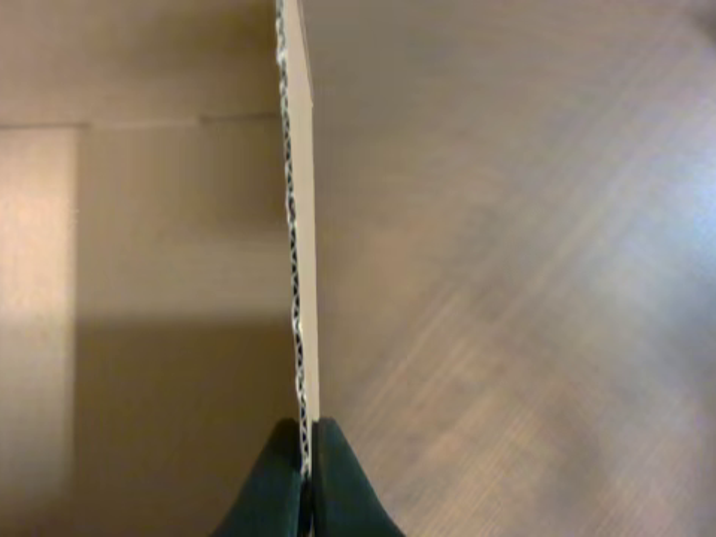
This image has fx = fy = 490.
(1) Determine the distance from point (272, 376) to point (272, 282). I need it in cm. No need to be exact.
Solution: 4 cm
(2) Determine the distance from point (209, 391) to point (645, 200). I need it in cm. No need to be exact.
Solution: 22 cm
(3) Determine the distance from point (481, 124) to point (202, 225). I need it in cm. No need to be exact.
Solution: 14 cm
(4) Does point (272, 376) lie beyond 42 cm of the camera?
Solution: No
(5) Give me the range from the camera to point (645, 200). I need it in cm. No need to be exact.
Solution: 23 cm
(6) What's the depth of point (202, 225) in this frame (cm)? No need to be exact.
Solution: 22 cm
